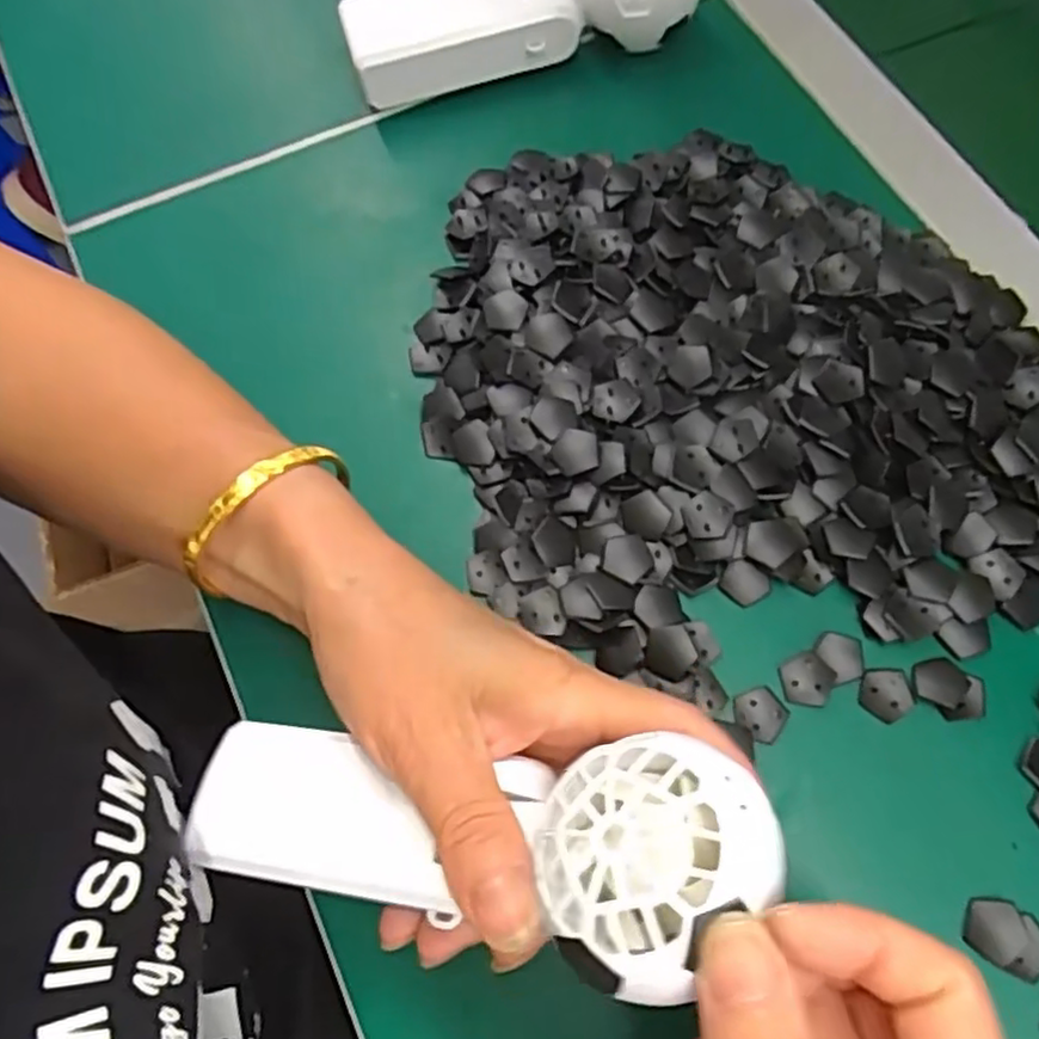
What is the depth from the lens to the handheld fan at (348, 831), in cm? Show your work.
Opposite edges: (226, 729), (777, 903)
Actual size across the line of sight: about 15.6 cm
Apparent size = sqrt((777 - 226)^2 + (903 - 729)^2) = 578 px
Focal length: about 770 px
Depth = focal length * actual size / apparent size = 770 * 15.6 / 578 = 20.8 cm
